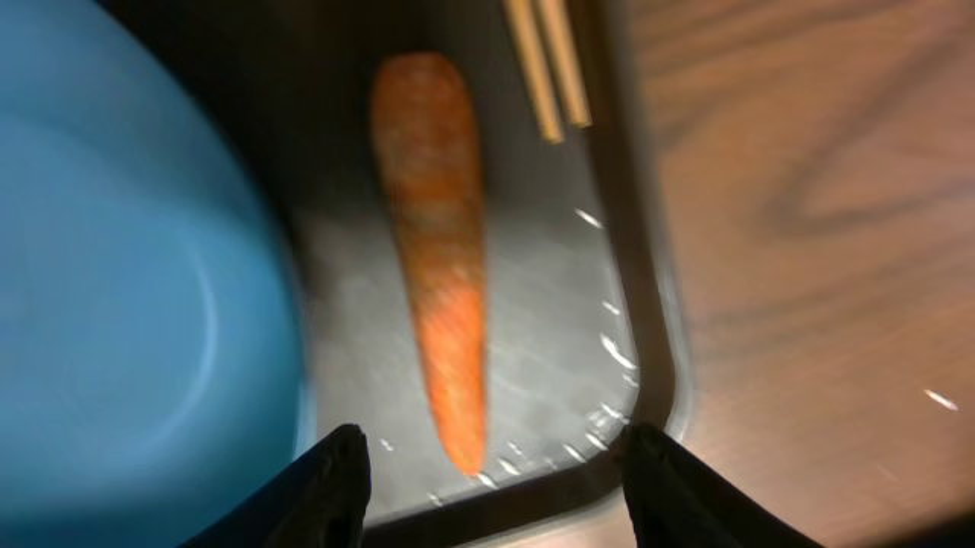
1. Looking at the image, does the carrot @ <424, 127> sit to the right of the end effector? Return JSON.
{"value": false}
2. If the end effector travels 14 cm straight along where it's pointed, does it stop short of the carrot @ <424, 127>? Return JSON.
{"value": false}
